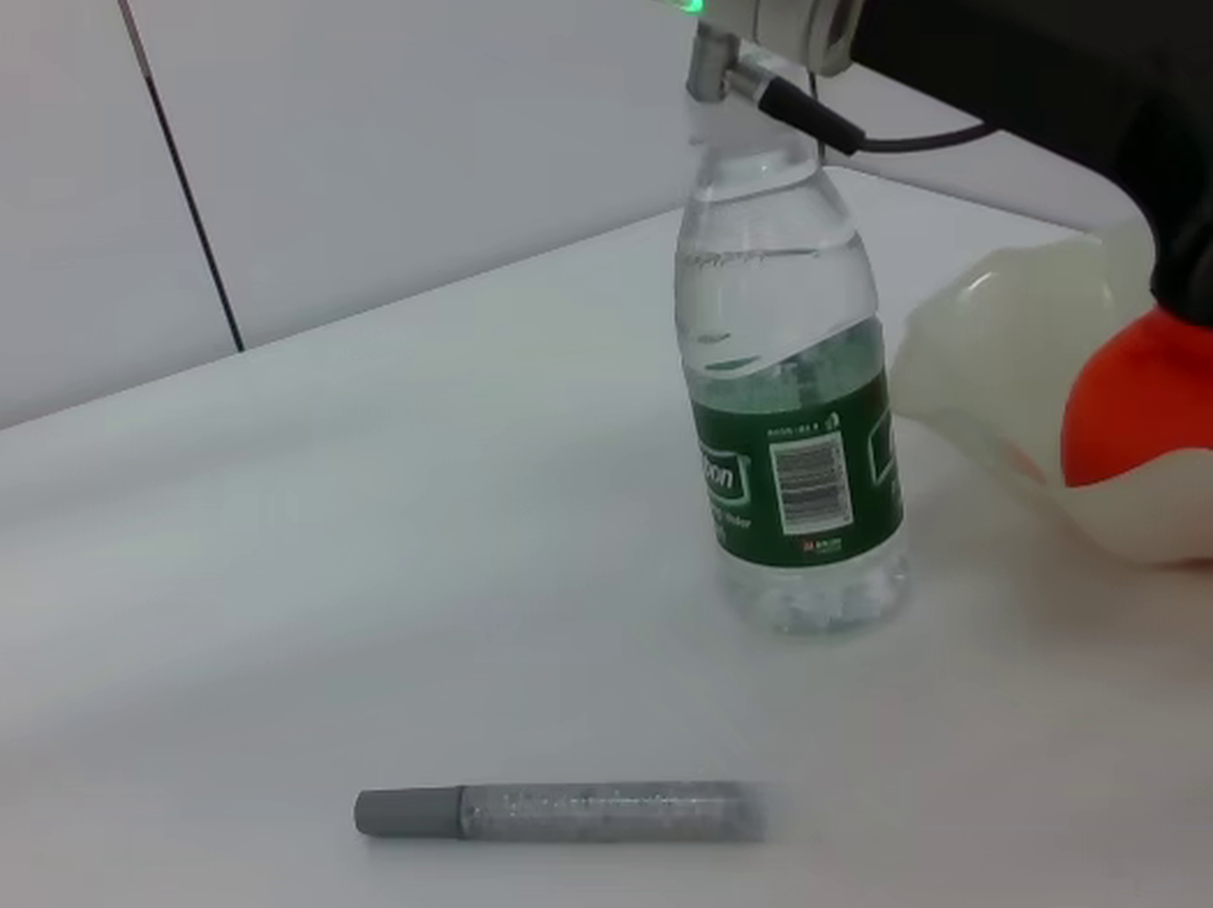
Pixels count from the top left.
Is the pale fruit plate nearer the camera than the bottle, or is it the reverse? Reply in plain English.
The bottle sits closer.
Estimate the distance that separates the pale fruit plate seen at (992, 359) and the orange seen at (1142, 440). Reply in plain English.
~0.099 meters
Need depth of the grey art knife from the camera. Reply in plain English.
Maybe 0.379 meters.
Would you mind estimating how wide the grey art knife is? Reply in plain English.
0.015 meters, roughly.
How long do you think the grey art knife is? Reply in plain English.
I'd say 0.114 meters.
